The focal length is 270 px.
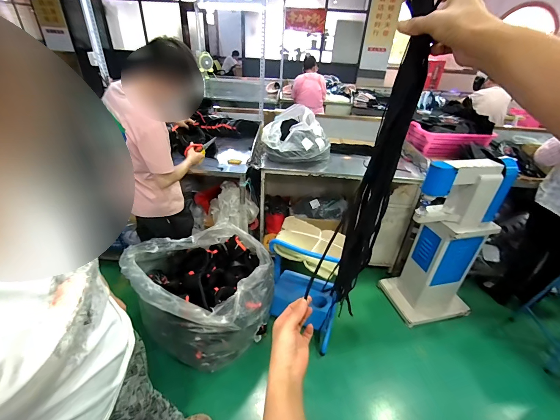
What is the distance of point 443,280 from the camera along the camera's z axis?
1.54m

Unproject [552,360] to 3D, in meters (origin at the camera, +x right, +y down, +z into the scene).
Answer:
(1.497, 0.827, 1.480)

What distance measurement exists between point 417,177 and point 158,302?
162.8 cm

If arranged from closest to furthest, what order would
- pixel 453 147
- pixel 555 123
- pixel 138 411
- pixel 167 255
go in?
pixel 555 123, pixel 138 411, pixel 167 255, pixel 453 147

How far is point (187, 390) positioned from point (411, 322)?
1.31 meters

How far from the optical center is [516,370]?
135.6 centimetres

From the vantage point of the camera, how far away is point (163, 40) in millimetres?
1029

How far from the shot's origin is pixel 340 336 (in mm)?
1560

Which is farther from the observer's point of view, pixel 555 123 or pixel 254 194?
pixel 254 194

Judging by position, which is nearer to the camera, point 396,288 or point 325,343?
point 325,343

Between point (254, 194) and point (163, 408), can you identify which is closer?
point (163, 408)

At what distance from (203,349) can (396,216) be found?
130.2 centimetres

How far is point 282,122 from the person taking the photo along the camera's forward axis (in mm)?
1745

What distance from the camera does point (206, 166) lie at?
1564 mm

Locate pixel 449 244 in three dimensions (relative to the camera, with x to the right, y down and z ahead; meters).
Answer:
(0.905, 0.182, 1.437)

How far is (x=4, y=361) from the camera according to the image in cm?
29.7

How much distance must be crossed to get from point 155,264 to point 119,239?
0.91 meters

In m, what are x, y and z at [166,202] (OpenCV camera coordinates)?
(-0.542, -0.038, 1.290)

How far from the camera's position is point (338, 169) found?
66.50 inches

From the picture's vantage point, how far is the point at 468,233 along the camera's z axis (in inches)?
56.26

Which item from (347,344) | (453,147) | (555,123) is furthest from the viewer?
(453,147)

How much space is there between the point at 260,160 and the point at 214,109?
678 millimetres

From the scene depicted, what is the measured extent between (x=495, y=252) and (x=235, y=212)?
1972 mm
